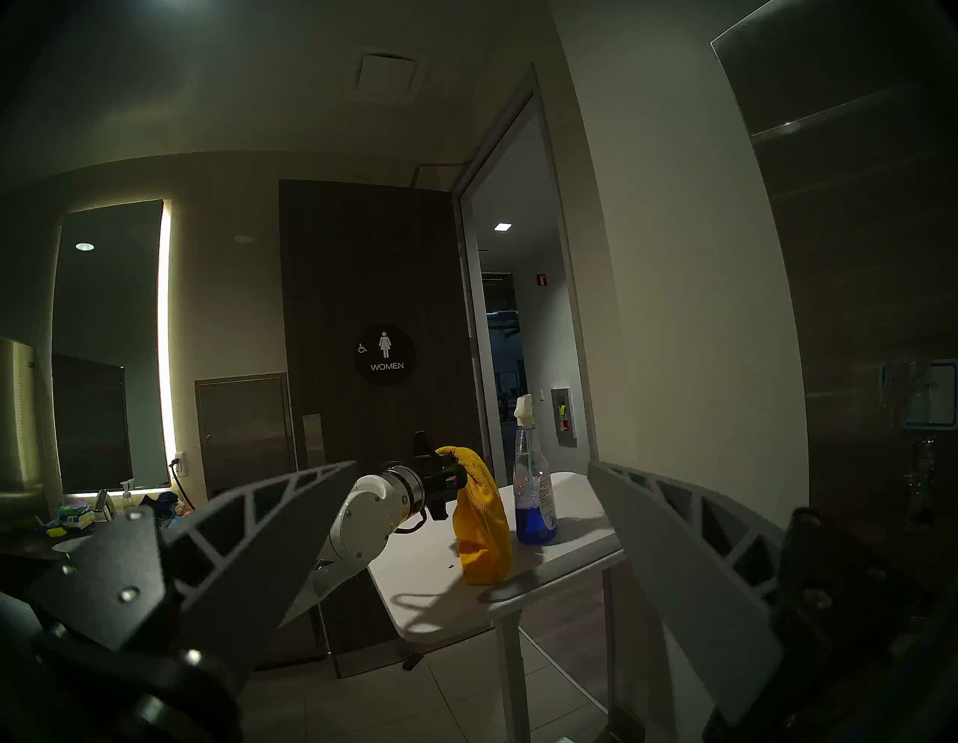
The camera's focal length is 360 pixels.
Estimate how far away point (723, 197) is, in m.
0.409
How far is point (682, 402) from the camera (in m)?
0.514
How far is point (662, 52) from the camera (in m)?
0.440
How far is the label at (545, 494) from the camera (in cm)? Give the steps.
True size ≈ 10.6 cm
Edge pixels: (542, 474), (550, 529)
Size in pixels = √((550 − 542)² + (529 − 474)²) = 56 px
Depth = focal length × true size ÷ size in pixels = 360 × 10.6 ÷ 56 = 68.1 cm
